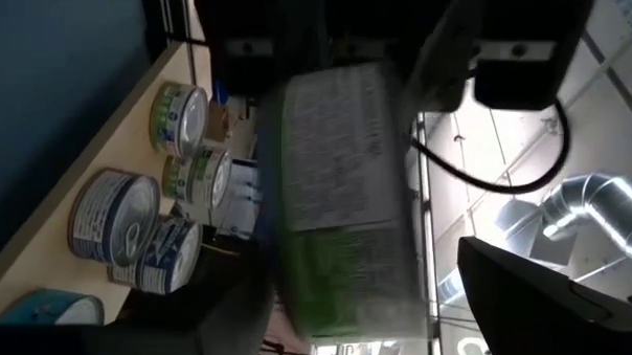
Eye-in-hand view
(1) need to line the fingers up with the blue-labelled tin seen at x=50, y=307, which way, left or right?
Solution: left
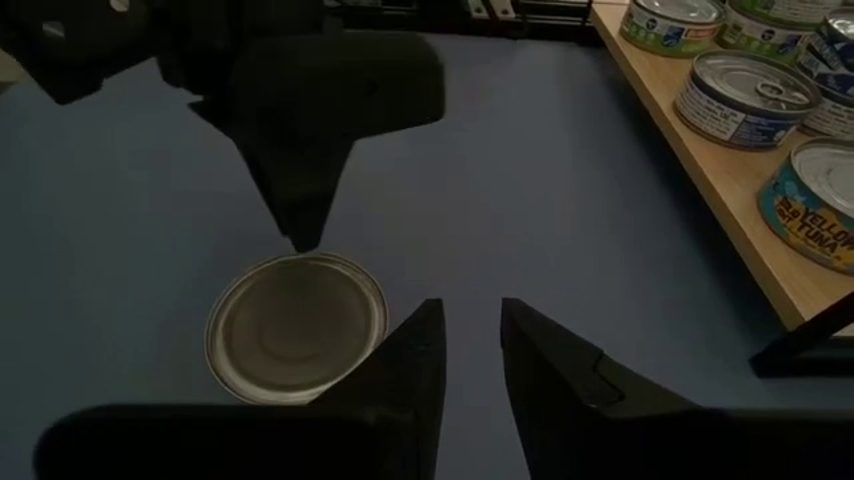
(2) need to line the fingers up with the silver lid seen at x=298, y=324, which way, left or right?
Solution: left
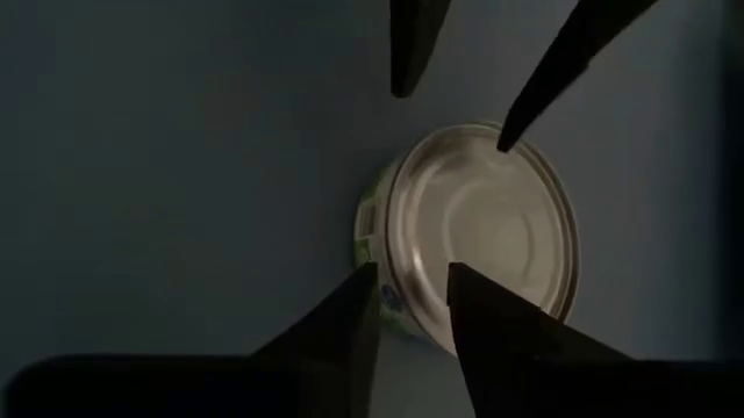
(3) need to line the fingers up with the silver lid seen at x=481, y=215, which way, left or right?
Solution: right
